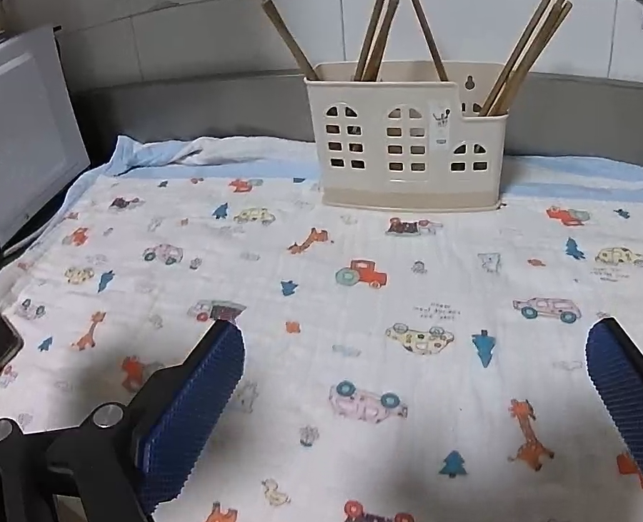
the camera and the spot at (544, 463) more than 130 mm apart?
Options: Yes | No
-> Yes
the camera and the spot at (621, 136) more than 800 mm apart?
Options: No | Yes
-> No
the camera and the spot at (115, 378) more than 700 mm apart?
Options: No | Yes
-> No
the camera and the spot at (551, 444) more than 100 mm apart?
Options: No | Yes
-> Yes
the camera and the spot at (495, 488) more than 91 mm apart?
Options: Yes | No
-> Yes
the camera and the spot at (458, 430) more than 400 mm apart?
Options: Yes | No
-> No
